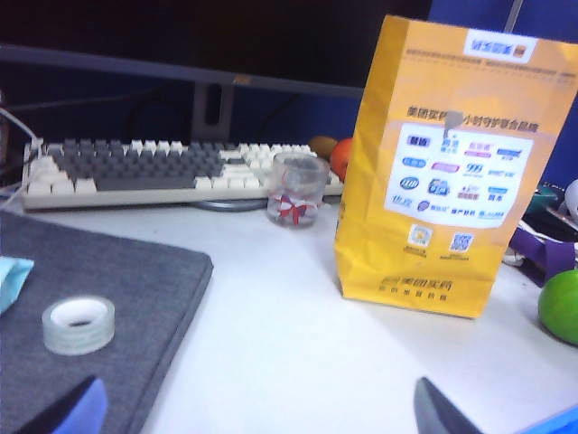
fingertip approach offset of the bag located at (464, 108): 277 millimeters
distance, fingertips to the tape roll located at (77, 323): 255 millimeters
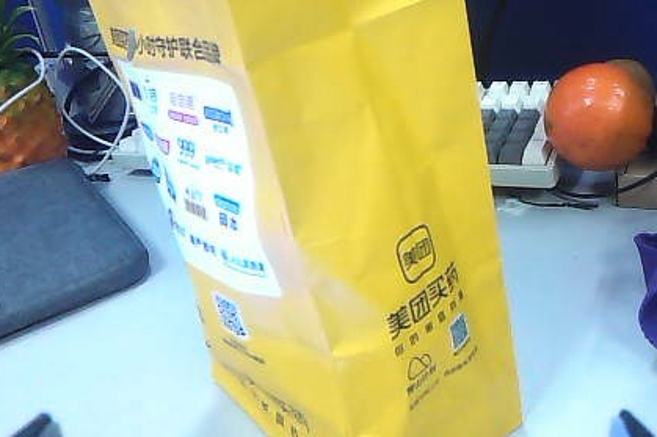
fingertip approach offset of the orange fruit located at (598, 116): 381 millimeters
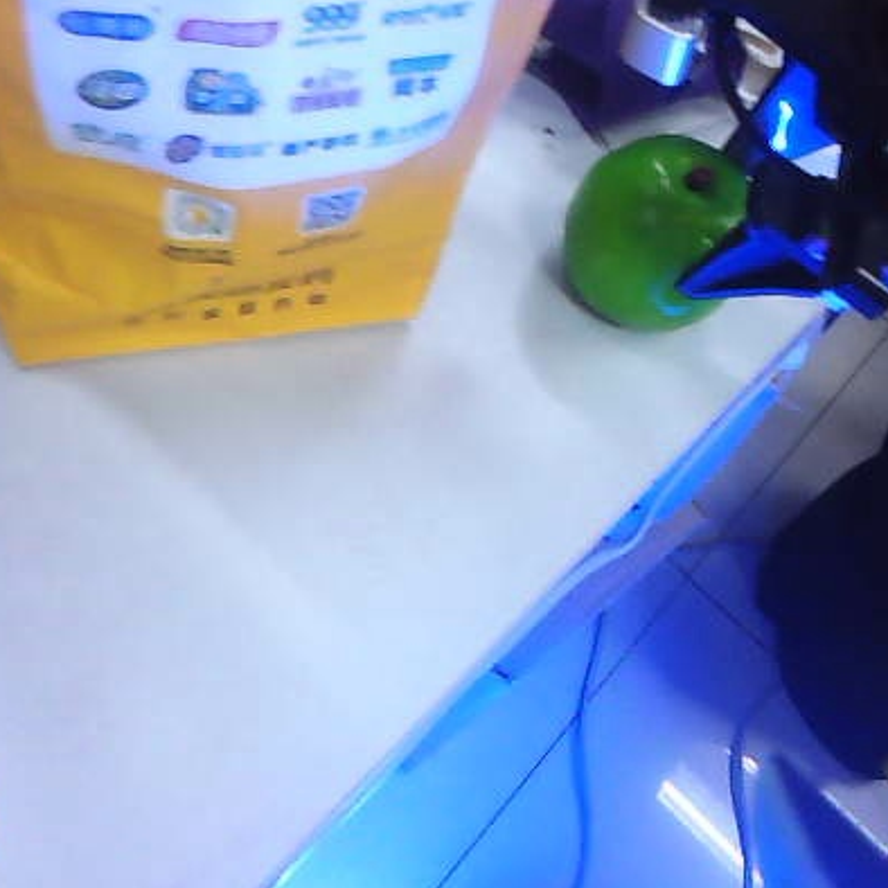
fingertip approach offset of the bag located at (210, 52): 186 millimeters
